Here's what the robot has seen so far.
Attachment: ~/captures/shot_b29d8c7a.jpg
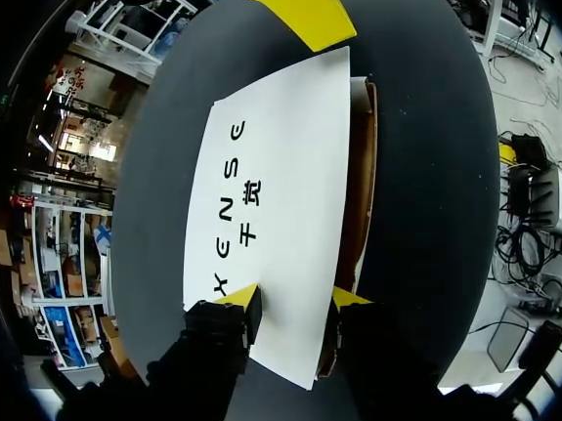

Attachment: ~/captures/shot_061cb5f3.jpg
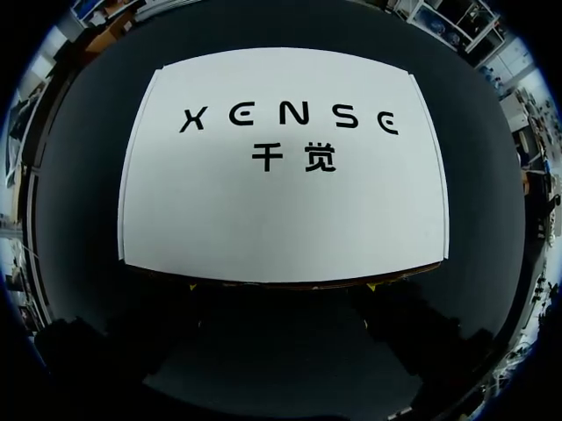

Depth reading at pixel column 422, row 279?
It's roughly 11.4 cm from the lens.
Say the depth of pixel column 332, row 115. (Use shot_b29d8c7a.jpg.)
Roughly 9.3 cm.
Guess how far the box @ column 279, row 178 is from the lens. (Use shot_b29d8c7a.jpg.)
It's 11.0 cm away.
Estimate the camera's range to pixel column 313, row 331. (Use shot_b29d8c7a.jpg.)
Pixel column 313, row 331 sits about 9.0 cm away.
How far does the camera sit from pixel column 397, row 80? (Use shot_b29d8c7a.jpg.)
About 12.6 cm from the camera.
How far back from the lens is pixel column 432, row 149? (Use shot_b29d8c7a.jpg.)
I'd say 11.2 cm.
